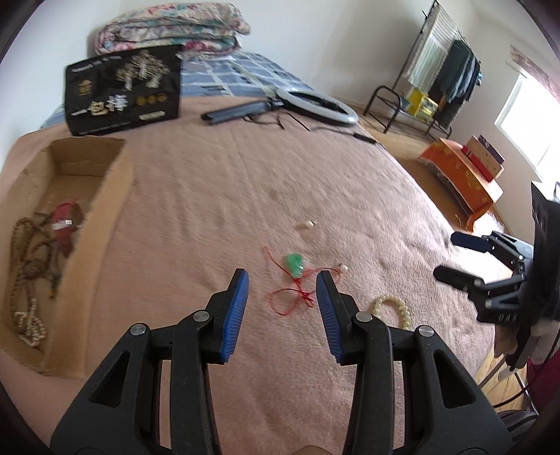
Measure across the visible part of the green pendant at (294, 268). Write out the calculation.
True size ≈ 2.7 cm
Endpoints: (294, 253), (294, 278)
Apparent size = 278 - 253 = 25 px
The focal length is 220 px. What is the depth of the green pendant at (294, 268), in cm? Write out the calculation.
Depth = focal length × true size / apparent size = 220 × 2.7 / 25 = 23.8 cm
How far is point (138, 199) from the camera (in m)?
0.221
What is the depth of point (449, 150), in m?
1.186
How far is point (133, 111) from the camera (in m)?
0.284
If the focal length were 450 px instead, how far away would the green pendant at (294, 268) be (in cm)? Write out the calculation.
Depth = focal length × true size / apparent size = 450 × 2.7 / 25 = 48.6 cm
